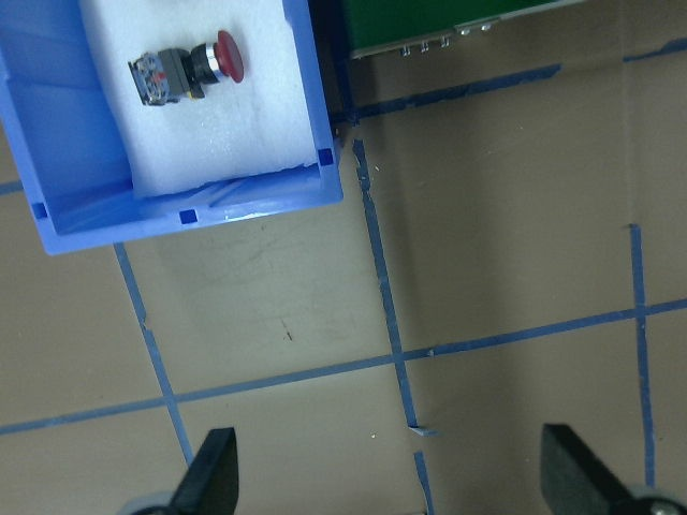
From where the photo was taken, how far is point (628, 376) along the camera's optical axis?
1.668 feet

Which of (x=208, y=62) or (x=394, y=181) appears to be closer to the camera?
(x=208, y=62)

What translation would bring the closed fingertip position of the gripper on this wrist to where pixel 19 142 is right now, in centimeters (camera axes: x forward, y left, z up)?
(15.8, 22.2, 13.3)

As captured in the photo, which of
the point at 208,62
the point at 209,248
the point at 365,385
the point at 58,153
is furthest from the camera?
the point at 365,385

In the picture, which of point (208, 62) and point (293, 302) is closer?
point (208, 62)

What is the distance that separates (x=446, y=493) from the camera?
547 millimetres

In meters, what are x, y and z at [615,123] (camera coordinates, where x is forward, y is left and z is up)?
(0.442, -0.239, 0.121)

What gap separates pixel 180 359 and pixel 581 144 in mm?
436

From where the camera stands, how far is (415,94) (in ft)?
1.433

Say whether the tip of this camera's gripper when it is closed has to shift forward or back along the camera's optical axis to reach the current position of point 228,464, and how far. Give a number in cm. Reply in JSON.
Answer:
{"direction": "back", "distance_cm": 2.5}

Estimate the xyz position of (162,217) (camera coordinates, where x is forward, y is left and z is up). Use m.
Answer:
(0.328, 0.121, 0.028)

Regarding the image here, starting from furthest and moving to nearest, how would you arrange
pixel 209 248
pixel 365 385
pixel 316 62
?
pixel 365 385, pixel 209 248, pixel 316 62

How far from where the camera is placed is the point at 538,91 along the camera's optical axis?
435 millimetres

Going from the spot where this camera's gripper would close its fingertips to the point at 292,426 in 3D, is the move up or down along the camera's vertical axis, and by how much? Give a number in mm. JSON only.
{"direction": "down", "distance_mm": 119}

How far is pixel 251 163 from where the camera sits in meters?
0.419

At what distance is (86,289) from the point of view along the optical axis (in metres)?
0.488

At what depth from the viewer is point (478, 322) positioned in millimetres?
494

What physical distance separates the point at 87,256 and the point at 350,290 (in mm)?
255

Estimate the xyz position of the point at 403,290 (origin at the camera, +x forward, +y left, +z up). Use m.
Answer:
(0.485, -0.055, -0.030)

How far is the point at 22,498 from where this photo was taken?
55.4 cm

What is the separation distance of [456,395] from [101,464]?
15.38 inches

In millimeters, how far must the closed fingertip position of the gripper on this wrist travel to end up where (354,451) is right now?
402

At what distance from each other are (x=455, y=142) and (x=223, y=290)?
0.260 meters

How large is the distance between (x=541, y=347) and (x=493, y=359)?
4.9 centimetres

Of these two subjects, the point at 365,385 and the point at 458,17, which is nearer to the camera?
the point at 458,17

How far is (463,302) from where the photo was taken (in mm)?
488

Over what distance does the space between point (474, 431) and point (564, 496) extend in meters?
0.423
